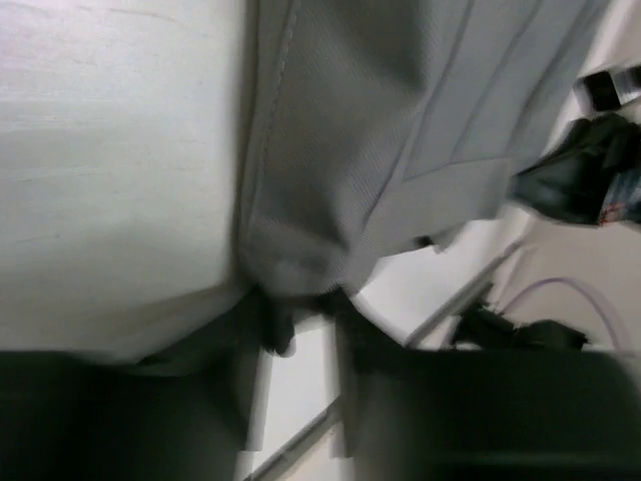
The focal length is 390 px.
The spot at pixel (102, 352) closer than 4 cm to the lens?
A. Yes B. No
B
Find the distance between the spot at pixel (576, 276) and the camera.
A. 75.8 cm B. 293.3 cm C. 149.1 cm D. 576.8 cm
A
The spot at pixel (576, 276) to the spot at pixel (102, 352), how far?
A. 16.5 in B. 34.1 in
B
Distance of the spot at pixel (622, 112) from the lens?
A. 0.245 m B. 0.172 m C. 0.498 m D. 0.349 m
D
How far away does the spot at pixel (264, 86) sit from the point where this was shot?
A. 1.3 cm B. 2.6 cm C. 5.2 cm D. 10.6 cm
D
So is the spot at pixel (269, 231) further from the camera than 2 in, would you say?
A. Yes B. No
A
